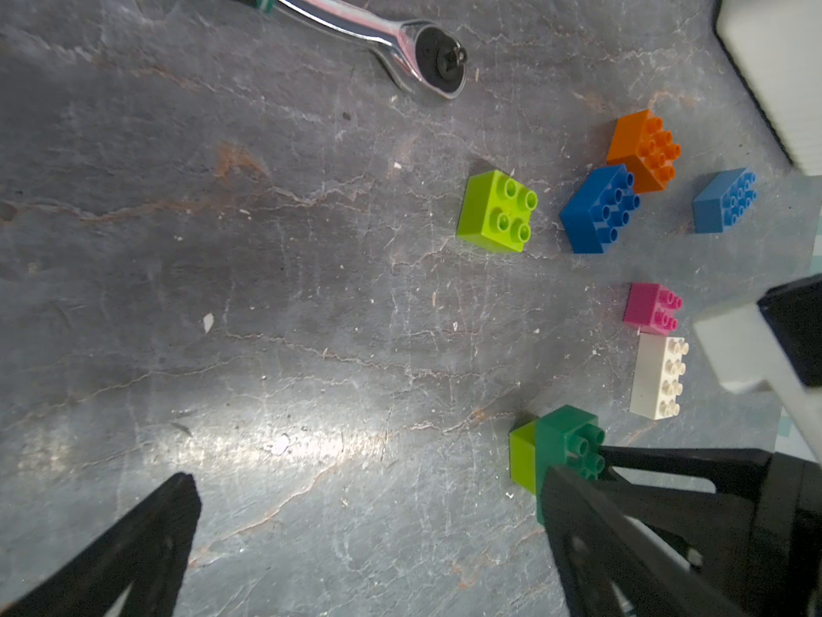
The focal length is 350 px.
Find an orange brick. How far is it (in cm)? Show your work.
Location: (643, 149)
Opposite edges: (617, 123), (671, 179)
Size in the image = √((671 - 617)² + (179 - 123)²) = 78 px
Actual size ≈ 5.3 cm
Distance = focal length × actual size / size in the image = 350 × 5.3 / 78 = 23.8 cm
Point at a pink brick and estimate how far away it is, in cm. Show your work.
Location: (652, 305)
Opposite edges: (627, 302), (674, 313)
Size in the image = √((674 - 627)² + (313 - 302)²) = 48 px
Actual size ≈ 3.6 cm
Distance = focal length × actual size / size in the image = 350 × 3.6 / 48 = 26.2 cm
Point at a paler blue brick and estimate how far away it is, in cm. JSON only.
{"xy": [723, 201], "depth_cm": 30.1}
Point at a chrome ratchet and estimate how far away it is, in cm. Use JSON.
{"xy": [400, 43], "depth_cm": 14.4}
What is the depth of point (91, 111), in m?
0.111
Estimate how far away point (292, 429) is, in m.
0.153
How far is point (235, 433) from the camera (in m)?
0.142
